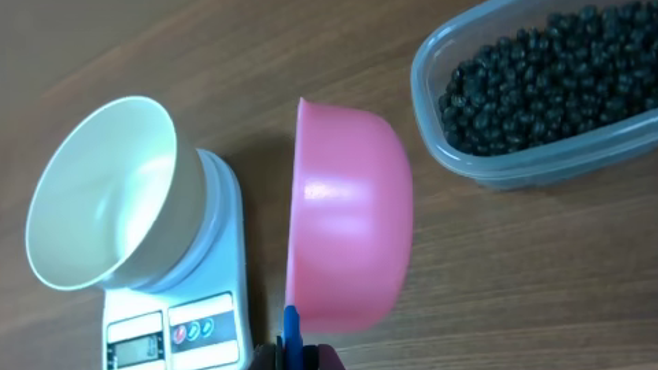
- which one closer to camera, the tub seen at (550, 163) or the spot at (424, 187)?
- the tub seen at (550, 163)
- How much extra distance from the camera does the spot at (554, 355) have compared with the pink scoop seen at (351, 218), in centimetres? No need to be exact. Write numbers in words.
- sixteen centimetres
- Compute the depth of the spot at (291, 30) in camera coordinates. Use centimetres. No need to be exact. Write numbers in words.
- forty-seven centimetres
